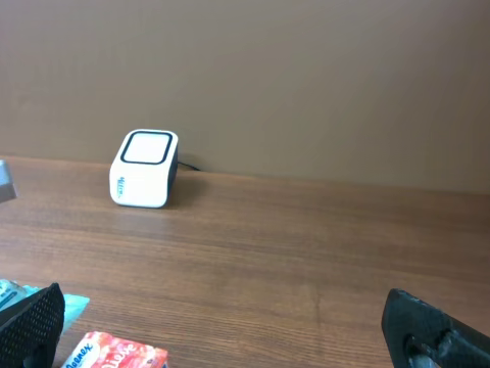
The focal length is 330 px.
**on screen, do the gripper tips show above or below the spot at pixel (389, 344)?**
above

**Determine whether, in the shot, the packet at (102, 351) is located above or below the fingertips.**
below

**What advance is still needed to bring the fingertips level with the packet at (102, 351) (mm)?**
about 106 mm

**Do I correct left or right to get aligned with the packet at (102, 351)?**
left

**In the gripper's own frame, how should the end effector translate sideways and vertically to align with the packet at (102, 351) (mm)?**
left 95 mm, down 154 mm

